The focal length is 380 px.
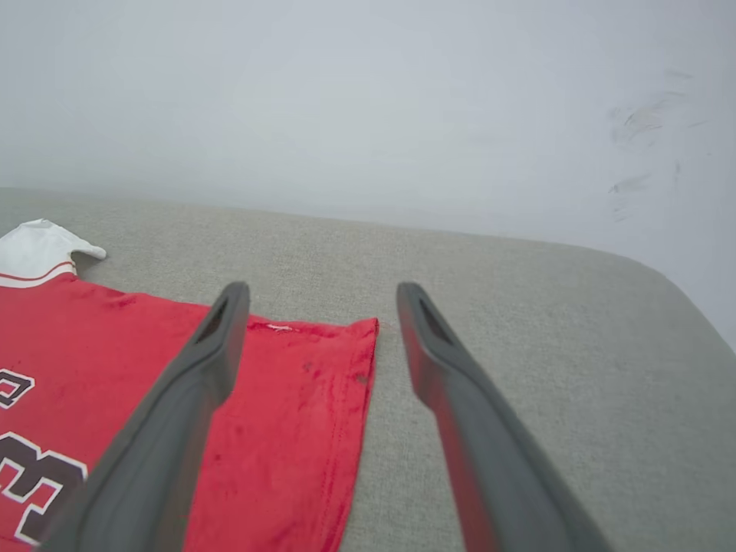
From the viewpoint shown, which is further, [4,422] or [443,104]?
[443,104]

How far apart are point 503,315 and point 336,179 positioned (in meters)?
0.360

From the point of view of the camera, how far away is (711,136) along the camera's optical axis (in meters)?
0.511

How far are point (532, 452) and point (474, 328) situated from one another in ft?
0.855

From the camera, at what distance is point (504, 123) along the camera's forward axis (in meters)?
0.530

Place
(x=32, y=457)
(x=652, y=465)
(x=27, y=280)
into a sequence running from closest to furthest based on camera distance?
(x=32, y=457) < (x=652, y=465) < (x=27, y=280)

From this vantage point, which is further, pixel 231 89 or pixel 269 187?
pixel 269 187

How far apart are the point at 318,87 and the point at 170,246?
12.23 inches

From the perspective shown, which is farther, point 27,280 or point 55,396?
point 27,280

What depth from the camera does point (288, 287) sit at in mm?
338

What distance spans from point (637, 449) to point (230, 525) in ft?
0.828

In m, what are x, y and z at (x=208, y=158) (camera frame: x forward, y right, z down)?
(0.598, -0.267, -0.199)

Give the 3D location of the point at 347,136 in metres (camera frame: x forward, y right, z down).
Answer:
(0.557, -0.031, -0.210)

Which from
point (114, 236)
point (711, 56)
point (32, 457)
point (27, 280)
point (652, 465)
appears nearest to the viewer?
point (32, 457)

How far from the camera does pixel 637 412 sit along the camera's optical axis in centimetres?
27.9

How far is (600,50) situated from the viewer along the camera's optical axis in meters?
0.470

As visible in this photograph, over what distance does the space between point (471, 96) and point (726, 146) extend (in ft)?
1.079

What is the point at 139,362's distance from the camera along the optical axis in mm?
253

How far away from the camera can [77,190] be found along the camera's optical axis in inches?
26.27

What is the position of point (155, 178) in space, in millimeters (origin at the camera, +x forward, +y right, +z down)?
(629, -383, -178)

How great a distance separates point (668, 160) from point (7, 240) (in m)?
0.819

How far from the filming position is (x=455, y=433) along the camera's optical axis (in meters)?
0.075

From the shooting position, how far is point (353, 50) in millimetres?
493
